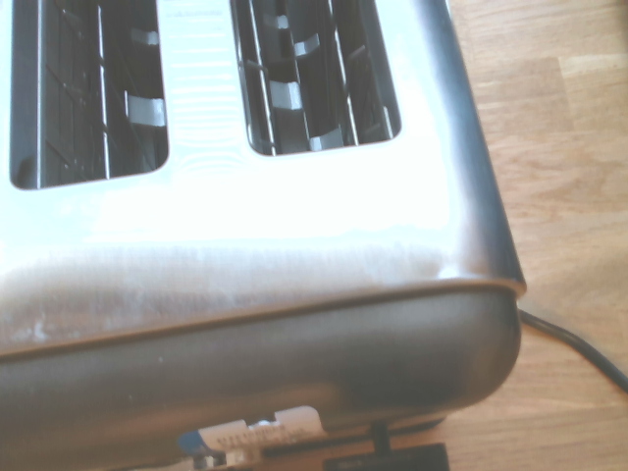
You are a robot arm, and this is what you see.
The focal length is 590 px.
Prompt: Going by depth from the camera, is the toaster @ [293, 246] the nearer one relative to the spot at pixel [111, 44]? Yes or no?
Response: Yes

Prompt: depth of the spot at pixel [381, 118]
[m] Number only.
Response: 0.157

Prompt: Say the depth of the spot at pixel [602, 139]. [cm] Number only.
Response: 34.7

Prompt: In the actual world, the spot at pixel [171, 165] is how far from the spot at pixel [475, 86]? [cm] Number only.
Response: 26.6

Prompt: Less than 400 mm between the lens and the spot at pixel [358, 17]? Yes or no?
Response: Yes

